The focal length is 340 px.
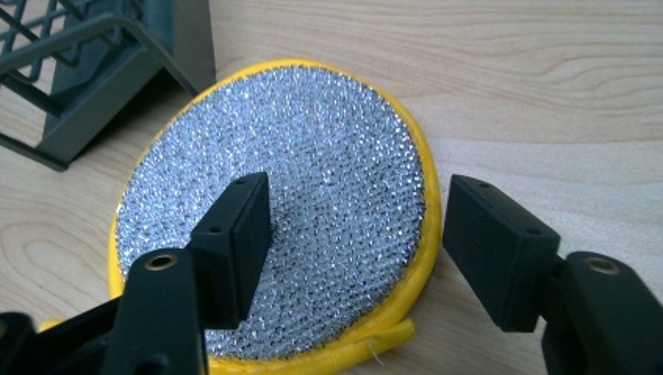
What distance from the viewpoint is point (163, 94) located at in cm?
18.6

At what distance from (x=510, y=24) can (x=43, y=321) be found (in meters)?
0.244

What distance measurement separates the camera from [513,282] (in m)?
0.069

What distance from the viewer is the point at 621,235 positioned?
0.359ft

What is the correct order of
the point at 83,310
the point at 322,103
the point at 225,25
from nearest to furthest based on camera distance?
the point at 322,103 < the point at 83,310 < the point at 225,25

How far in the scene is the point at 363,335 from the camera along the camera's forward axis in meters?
0.098

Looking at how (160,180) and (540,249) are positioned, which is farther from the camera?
(160,180)

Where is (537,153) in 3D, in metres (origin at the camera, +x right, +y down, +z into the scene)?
(0.077, -0.012, 0.126)

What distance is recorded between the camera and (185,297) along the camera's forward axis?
0.182 feet

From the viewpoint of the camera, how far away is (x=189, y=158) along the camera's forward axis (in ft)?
0.433

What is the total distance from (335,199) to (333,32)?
0.346 ft

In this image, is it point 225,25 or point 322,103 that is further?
point 225,25

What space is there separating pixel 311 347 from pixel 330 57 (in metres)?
0.132

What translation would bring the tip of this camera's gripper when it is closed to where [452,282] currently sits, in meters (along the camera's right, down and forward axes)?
(0.033, 0.026, 0.003)

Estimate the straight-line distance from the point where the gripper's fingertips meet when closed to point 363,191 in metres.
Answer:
0.006

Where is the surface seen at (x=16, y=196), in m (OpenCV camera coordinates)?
(-0.170, 0.005, 0.182)

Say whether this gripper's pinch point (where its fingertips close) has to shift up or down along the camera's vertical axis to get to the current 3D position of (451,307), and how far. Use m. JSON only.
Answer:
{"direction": "down", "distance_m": 0.033}

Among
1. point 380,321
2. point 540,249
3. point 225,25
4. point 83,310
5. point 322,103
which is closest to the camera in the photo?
point 540,249

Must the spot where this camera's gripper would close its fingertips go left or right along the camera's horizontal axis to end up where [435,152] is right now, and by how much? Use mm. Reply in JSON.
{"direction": "right", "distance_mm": 33}

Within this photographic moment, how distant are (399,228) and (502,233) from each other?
35 millimetres

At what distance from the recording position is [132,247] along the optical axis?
0.110 m

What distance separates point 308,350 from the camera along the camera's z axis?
0.098 m

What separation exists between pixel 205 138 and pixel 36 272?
11.1 cm

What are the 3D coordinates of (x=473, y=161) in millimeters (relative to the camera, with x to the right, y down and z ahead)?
(55, -10, 131)

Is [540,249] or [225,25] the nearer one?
[540,249]

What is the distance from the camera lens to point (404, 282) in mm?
101

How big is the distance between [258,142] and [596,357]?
0.108 m
